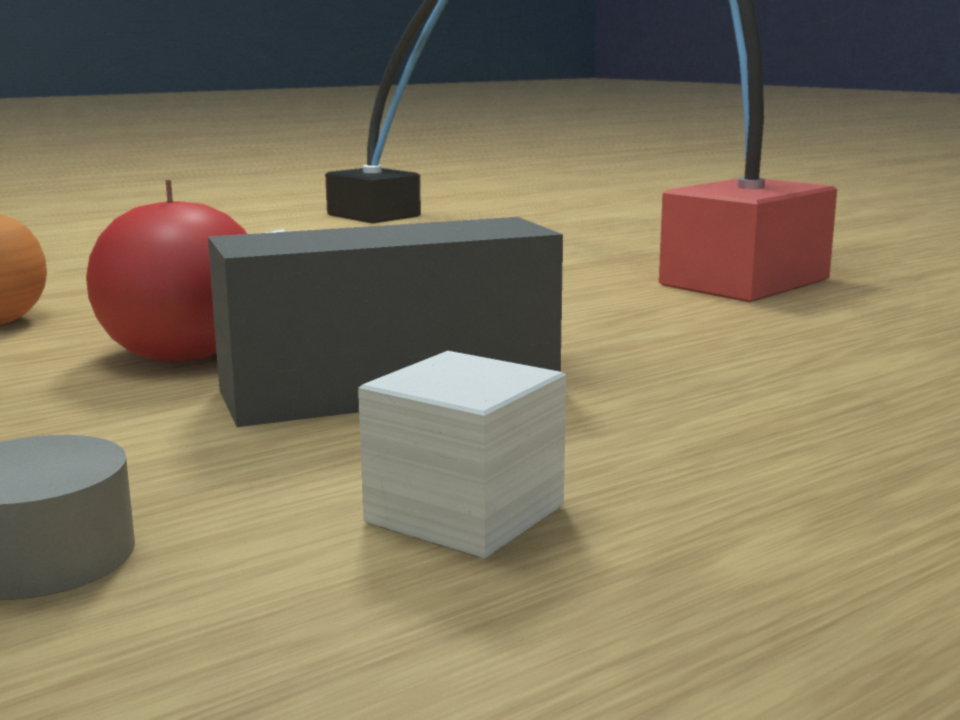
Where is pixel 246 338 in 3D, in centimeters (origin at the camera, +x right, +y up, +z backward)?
(-8.7, 0.8, -41.1)

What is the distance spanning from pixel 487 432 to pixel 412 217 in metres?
0.61

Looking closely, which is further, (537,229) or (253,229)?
(253,229)

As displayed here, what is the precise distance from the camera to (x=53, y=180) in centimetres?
114.0

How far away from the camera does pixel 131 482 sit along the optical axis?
14.48 inches

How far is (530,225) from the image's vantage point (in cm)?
46.6

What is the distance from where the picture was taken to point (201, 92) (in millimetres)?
2897

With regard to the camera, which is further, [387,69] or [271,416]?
[387,69]

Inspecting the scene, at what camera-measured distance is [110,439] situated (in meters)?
0.41

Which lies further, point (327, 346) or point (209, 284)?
point (209, 284)

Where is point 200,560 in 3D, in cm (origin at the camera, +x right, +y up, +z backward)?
(-8.0, -5.7, -31.3)

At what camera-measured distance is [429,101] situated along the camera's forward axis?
2.46 metres

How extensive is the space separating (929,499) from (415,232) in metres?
0.22

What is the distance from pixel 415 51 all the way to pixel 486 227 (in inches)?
17.69

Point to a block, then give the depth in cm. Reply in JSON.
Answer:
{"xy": [376, 308], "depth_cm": 42.6}

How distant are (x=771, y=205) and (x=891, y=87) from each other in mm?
2481

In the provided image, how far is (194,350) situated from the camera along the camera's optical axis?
19.11 inches

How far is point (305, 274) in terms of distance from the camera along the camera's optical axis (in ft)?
1.35
